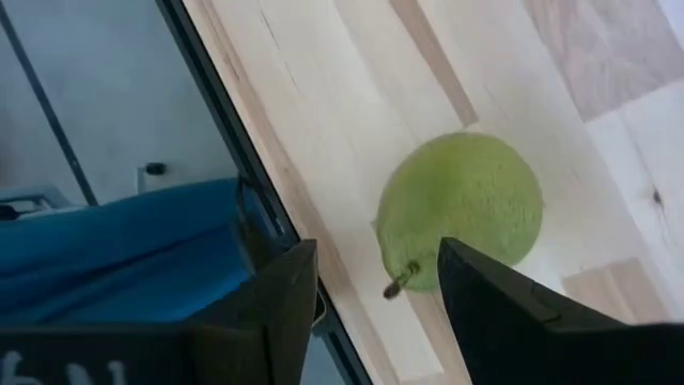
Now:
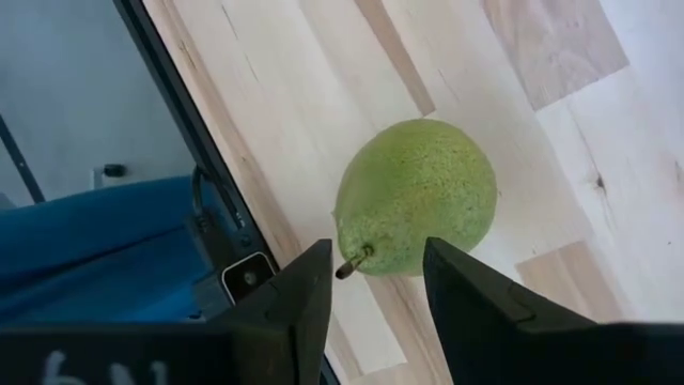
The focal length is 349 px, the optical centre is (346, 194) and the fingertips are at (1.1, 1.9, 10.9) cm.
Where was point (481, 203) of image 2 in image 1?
[527, 219]
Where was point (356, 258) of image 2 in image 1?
[403, 277]
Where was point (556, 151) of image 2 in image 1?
[607, 164]
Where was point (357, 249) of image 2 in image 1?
[402, 267]
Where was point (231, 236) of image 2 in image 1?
[271, 242]
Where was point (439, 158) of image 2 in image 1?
[484, 175]
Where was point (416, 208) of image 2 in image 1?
[461, 225]
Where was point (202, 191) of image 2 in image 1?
[244, 199]
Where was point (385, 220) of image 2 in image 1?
[430, 238]
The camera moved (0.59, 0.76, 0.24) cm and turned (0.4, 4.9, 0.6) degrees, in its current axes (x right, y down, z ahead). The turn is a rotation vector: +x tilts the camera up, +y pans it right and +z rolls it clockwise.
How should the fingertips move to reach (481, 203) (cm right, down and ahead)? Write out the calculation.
Match in image 1: (527, 219)
Lens distortion: small
With the camera's turn undone = (527, 219) rotated by (-0.4, -4.9, -0.6) degrees = (491, 219)
Parallax in y = 219 − 203 = 16 px
Pixels from centre = 219 − 194 = 25 px
Depth = (focal length × move down − pixels from centre × move ahead) ÷ parallax = (349 × 0.76 − 25 × 0.24) ÷ 16 = (265.24 − 6) ÷ 16 = 259.24 ÷ 16 = 16.2 cm
Right of the camera = (x − centre x) × depth ÷ focal length = (481 − 346) × 16.2 ÷ 349 = 6.3 cm
Down from the camera = (y − centre y) × depth ÷ focal length = (203 − 194) × 16.2 ÷ 349 = 0.4 cm
Offset = (right, down, depth) − fingertips = (6.3, 0.4, 16.2) − (1.1, 1.9, 10.9) = (5.2, -1.5, 5.3) cm
Between the fingers? no
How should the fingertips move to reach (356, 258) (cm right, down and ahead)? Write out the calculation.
Match in image 1: (403, 277)
Lens distortion: small
With the camera's turn undone = (403, 277) rotated by (-0.4, -4.9, -0.6) degrees = (374, 278)
Parallax in y = 278 − 258 = 20 px
Pixels from centre = 278 − 194 = 84 px
Depth = (focal length × move down − pixels from centre × move ahead) ÷ parallax = (349 × 0.76 − 84 × 0.24) ÷ 20 = (265.24 − 20.16) ÷ 20 = 245.08 ÷ 20 = 12.3 cm
Right of the camera = (x − centre x) × depth ÷ focal length = (356 − 346) × 12.3 ÷ 349 = 0.4 cm
Down from the camera = (y − centre y) × depth ÷ focal length = (258 − 194) × 12.3 ÷ 349 = 2.3 cm
Offset = (right, down, depth) − fingertips = (0.4, 2.3, 12.3) − (1.1, 1.9, 10.9) = (-0.7, 0.4, 1.4) cm
Between the fingers? maybe
